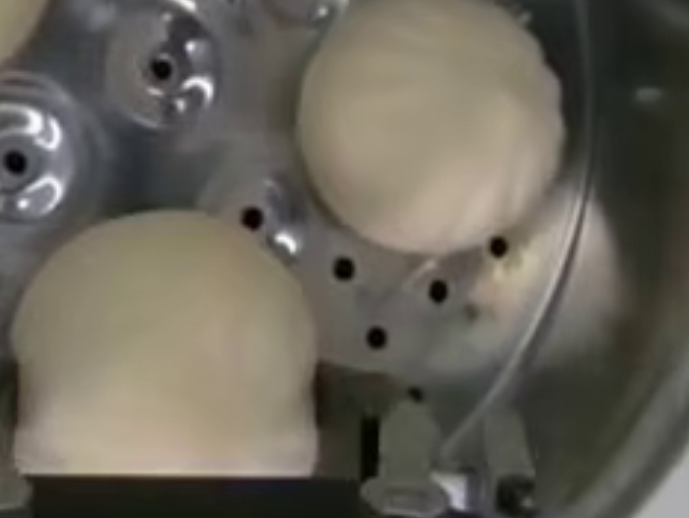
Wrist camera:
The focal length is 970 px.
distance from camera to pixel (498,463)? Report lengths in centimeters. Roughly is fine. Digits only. 17
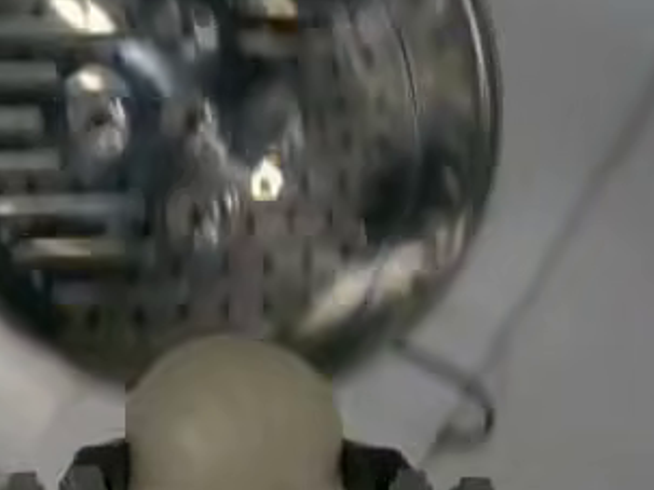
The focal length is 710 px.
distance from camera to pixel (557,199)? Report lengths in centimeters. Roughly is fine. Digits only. 68
